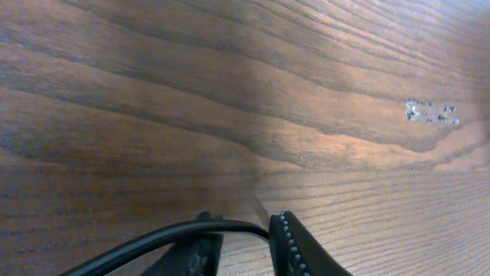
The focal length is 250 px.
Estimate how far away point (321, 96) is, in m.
0.137
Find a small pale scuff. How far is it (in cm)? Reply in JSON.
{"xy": [423, 111], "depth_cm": 18.8}
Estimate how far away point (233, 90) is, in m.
0.111
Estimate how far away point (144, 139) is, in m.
0.093
